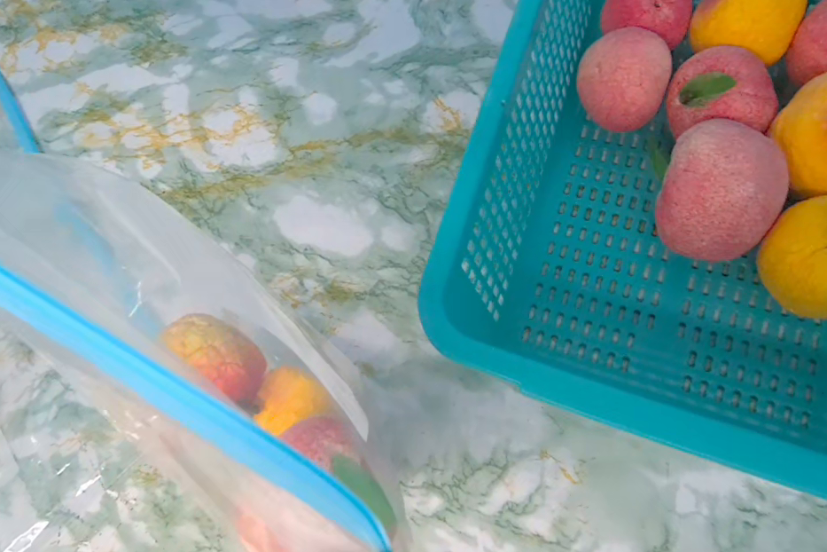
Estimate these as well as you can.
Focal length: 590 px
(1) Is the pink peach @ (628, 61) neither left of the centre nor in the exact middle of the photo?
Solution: Yes
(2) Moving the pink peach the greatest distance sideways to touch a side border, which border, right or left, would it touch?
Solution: Left
